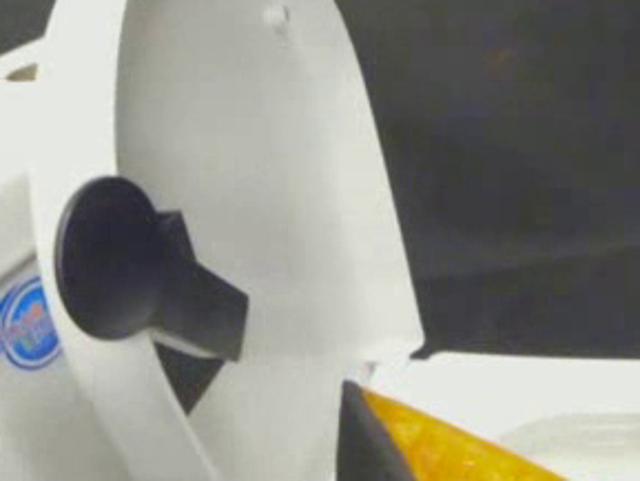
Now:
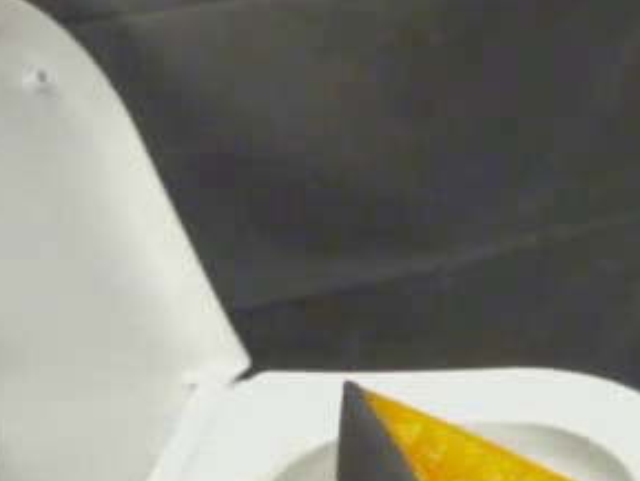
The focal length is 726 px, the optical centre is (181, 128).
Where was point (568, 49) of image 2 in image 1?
out of view
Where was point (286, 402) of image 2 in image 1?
[465, 382]
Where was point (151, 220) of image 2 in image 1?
[355, 182]
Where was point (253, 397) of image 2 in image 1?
[429, 376]
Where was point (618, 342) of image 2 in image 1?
out of view
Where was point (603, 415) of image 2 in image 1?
out of view
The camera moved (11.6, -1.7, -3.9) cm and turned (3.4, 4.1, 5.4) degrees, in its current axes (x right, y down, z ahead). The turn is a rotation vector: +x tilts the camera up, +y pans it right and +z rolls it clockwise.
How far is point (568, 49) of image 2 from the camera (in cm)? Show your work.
Match in image 1: out of view, so can't triangulate
Depth by eye ≈ 73.3 cm
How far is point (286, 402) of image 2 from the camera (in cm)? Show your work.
Match in image 1: (465, 382)
Lens distortion: too large to triangulate
Depth by eye ≈ 51.9 cm
